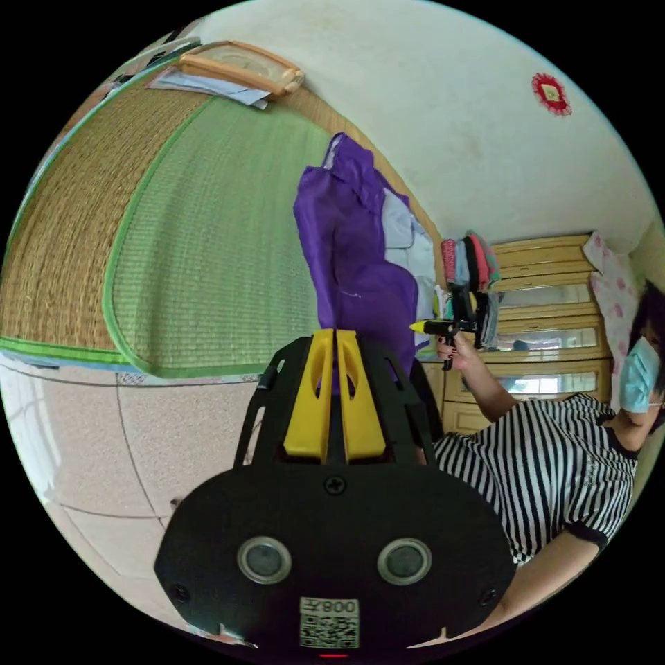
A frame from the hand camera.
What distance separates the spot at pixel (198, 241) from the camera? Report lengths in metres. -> 0.194 m
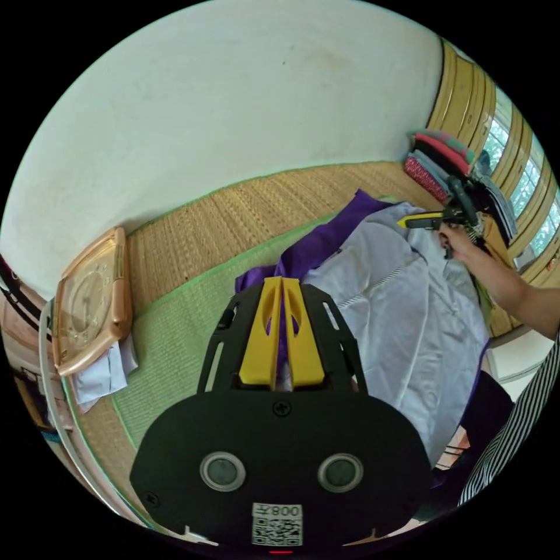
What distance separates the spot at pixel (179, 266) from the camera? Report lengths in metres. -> 0.347 m
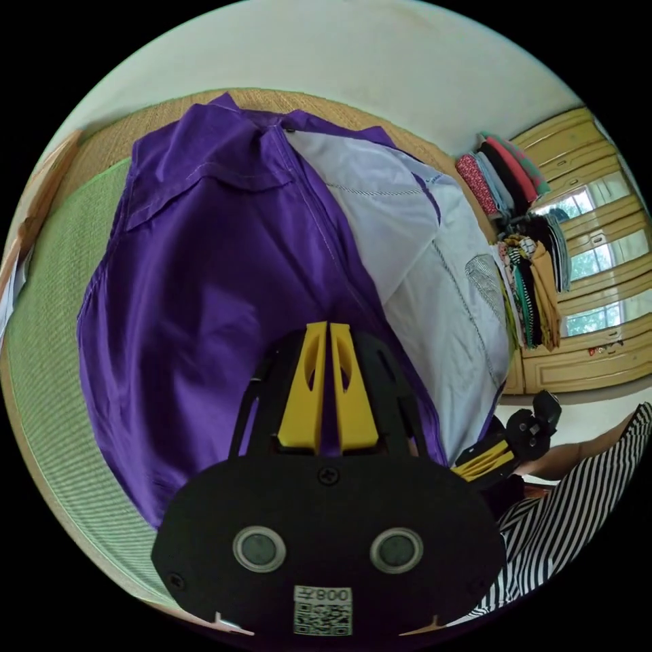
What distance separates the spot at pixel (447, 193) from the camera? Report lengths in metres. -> 0.294 m
